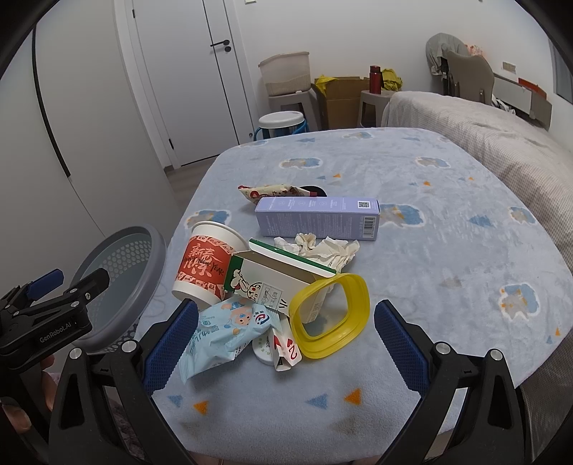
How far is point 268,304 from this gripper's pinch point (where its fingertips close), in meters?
0.061

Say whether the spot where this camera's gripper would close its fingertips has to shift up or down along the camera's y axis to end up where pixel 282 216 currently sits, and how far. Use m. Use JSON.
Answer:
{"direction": "up", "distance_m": 0.065}

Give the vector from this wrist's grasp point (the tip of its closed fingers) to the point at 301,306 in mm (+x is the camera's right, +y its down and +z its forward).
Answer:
(11, 17, 41)

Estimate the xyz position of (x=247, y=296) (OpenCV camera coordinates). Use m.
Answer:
(-0.034, 0.050, 0.187)

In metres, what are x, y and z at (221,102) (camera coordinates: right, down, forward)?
(-0.547, -1.144, 1.516)

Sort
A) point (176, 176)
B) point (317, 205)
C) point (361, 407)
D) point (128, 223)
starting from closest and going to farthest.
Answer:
point (361, 407) < point (317, 205) < point (128, 223) < point (176, 176)

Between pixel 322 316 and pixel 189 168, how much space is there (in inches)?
79.39

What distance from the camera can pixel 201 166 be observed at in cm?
178.7

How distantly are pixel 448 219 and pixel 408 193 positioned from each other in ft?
0.277

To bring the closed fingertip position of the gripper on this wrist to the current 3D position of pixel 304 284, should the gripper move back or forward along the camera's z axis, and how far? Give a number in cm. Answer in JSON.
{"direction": "forward", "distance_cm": 4.5}

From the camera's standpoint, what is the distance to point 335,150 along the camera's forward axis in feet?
1.570

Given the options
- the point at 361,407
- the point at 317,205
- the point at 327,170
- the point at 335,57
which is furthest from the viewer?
the point at 335,57

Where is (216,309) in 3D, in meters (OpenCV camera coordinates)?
(-0.066, 0.066, 0.193)

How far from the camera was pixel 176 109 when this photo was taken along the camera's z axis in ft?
4.913

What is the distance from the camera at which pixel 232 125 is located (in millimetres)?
1681

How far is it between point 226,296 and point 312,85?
1.655 meters

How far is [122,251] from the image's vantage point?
0.385 metres

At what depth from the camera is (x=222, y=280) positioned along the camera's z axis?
211mm

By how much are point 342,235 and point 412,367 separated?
0.212 m

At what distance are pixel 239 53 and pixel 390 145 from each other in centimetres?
156.6

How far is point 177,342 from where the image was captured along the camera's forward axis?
0.082 metres

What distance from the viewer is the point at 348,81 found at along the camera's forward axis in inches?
45.70

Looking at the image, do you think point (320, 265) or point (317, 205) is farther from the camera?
point (317, 205)

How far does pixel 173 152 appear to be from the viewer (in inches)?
70.03

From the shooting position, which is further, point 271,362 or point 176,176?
point 176,176

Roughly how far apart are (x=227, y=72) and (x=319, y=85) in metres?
0.760

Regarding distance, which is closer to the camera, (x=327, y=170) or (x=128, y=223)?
(x=327, y=170)
